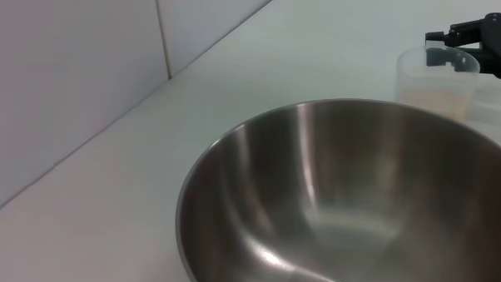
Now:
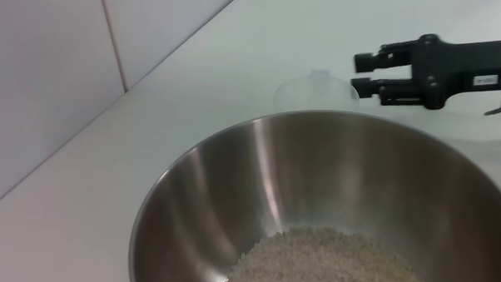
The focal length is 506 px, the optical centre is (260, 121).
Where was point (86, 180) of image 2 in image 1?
[133, 156]
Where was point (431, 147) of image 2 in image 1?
[468, 139]
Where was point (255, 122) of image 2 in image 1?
[299, 106]
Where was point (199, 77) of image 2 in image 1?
[240, 68]
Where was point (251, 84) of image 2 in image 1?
[290, 77]
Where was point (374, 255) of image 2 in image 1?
[405, 240]
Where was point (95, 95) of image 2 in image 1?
[143, 78]
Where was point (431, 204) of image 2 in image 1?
[465, 193]
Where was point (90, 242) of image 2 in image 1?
[136, 211]
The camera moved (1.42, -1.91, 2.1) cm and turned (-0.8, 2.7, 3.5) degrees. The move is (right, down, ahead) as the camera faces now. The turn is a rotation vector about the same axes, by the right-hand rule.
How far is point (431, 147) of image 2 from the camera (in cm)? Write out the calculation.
In image 1: (468, 139)
Lens distortion: small
Corrected for the turn = (468, 139) rotated by (0.8, -2.7, -3.5) degrees = (441, 120)
Parallax in y = 120 − 147 = -27 px
Pixels from centre = 120 − 121 = -1 px
Depth = (focal length × move down − pixels from centre × move ahead) ÷ parallax = (506 × (-1.91) − (-1) × 2.1) ÷ (-27) = (-966.46 − (-2.1)) ÷ (-27) = -964.36 ÷ (-27) = 35.7 cm
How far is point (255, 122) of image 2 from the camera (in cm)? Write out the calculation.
In image 1: (299, 106)
Lens distortion: small
Corrected for the turn = (299, 106) rotated by (0.8, -2.7, -3.5) degrees = (274, 97)
Parallax in y = 97 − 122 = -25 px
Pixels from centre = 97 − 121 = -24 px
Depth = (focal length × move down − pixels from centre × move ahead) ÷ parallax = (506 × (-1.91) − (-24) × 2.1) ÷ (-25) = (-966.46 − (-50.4)) ÷ (-25) = -916.06 ÷ (-25) = 36.6 cm
